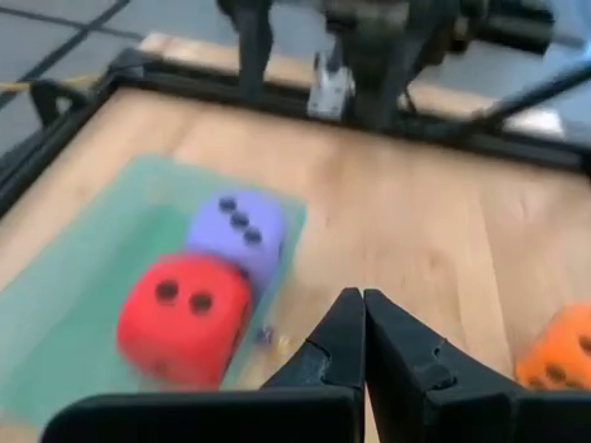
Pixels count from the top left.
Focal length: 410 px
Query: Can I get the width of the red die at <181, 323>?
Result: 8.2 cm
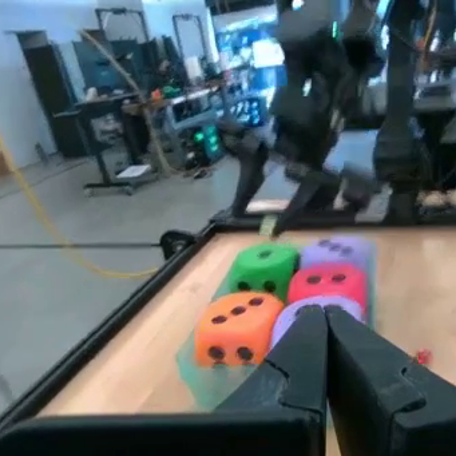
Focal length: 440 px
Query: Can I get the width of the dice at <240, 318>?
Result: 7.3 cm
